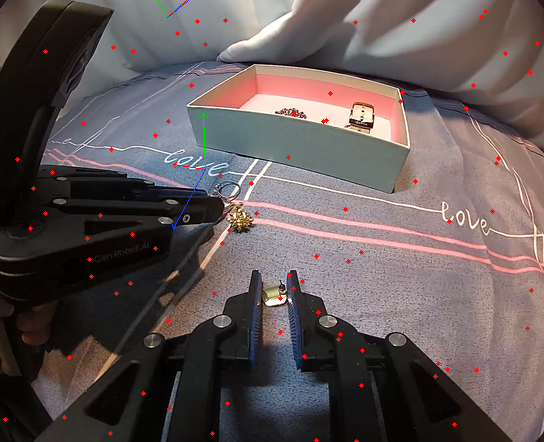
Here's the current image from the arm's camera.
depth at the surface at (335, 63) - 34.3 cm
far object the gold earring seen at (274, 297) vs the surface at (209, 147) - the surface at (209, 147)
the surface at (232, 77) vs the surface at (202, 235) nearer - the surface at (202, 235)
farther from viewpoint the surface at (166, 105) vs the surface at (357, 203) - the surface at (166, 105)
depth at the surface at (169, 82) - 41.0 cm
